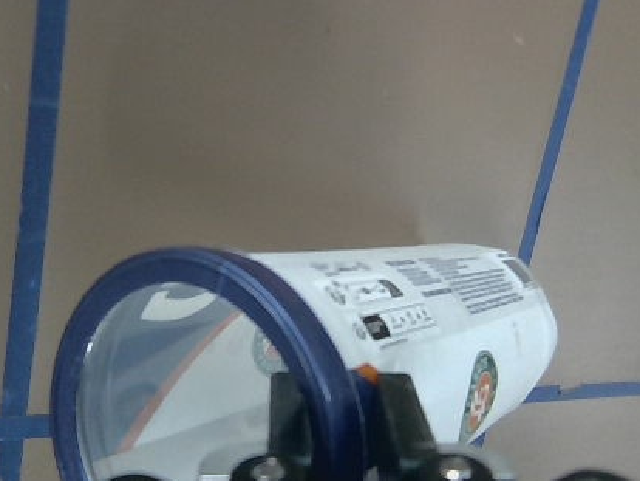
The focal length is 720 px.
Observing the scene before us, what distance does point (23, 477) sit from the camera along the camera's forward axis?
27.2cm

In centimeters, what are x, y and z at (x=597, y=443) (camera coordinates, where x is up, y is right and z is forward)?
(-12.3, 16.8, 44.6)

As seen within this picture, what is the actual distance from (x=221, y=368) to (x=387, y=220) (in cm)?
13.7

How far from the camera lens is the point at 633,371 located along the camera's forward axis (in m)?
0.442

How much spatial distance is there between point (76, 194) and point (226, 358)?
90mm

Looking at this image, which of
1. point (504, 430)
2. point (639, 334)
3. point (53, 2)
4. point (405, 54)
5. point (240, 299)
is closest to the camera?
point (240, 299)

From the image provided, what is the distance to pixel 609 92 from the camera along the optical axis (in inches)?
14.35

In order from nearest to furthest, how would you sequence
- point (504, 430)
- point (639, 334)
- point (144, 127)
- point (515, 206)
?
1. point (144, 127)
2. point (515, 206)
3. point (504, 430)
4. point (639, 334)

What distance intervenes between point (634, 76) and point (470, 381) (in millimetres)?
238

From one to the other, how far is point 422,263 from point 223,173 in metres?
0.093

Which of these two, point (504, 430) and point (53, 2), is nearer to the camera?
point (53, 2)

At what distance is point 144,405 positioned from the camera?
0.626ft

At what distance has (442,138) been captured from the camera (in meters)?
0.322

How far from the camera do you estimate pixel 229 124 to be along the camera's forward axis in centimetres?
27.2

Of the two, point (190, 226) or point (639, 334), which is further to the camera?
point (639, 334)

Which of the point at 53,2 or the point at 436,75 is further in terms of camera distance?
the point at 436,75

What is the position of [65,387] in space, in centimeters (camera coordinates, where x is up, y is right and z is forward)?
(-3.6, -6.2, 17.4)

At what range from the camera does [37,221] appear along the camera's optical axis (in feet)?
0.811

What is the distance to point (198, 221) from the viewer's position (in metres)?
0.277

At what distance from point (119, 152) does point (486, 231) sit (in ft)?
0.594

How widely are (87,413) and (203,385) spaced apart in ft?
0.117

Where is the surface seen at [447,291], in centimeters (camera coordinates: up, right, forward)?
(-1.5, 3.7, 21.0)

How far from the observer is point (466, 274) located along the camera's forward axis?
0.235 metres
